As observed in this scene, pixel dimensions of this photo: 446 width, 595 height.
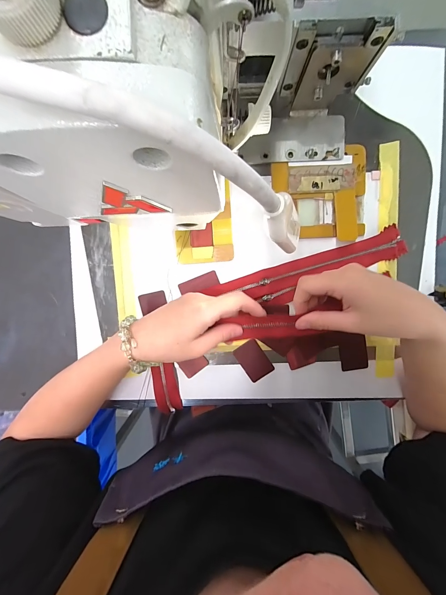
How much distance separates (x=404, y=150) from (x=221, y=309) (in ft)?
1.002

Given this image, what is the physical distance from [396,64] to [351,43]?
5.34 inches

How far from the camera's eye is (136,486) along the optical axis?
0.859ft

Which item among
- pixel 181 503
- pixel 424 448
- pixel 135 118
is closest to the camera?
pixel 135 118

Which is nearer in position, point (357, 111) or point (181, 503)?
point (181, 503)

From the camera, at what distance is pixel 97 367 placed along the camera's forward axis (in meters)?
0.278

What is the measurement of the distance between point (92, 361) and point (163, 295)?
0.113m

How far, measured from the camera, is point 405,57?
0.310 m

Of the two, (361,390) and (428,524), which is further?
(361,390)

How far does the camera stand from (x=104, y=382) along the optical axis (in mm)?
287

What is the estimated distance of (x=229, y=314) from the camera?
290mm

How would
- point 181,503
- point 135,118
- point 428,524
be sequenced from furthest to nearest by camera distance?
point 181,503 → point 428,524 → point 135,118

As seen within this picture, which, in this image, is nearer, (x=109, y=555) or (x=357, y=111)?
(x=109, y=555)

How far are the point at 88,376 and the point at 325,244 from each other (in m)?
0.316

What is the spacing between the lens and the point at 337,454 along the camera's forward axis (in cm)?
102.0

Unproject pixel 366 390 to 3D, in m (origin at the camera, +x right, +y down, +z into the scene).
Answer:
(0.189, 0.123, 0.348)

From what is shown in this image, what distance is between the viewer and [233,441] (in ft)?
1.045

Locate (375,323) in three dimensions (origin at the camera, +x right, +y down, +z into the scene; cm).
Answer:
(13.6, 2.3, 23.6)

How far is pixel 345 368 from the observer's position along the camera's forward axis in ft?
1.146

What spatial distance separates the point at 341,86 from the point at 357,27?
5.6 centimetres

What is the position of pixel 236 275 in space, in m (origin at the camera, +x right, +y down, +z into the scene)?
(0.018, -0.028, 0.341)

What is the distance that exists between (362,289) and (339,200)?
0.143 m

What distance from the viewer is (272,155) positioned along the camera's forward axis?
0.319 m
